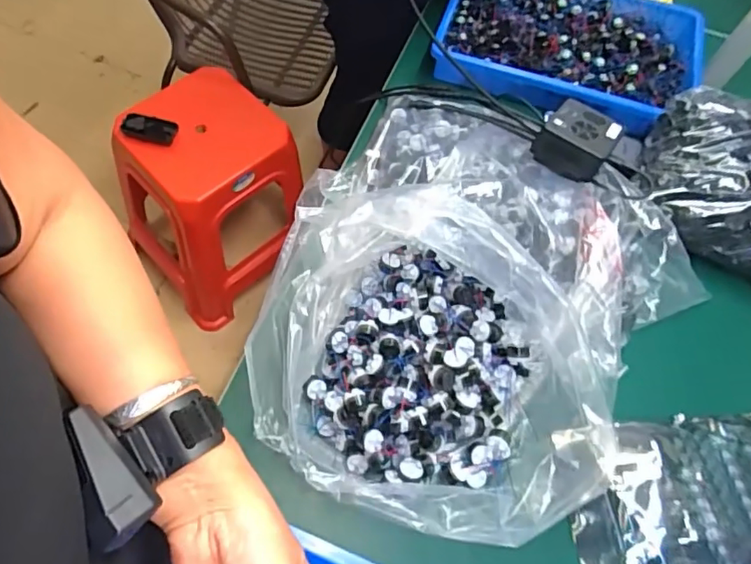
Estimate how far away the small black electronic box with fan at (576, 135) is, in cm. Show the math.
Edge pixels: (596, 110), (556, 173)
True span ≈ 8.8 cm
Apparent span = sqrt((596 - 556)^2 + (173 - 110)^2) = 75 px
Focal length ≈ 550 px
Depth = focal length * true span / apparent span = 550 * 8.8 / 75 = 64.5 cm
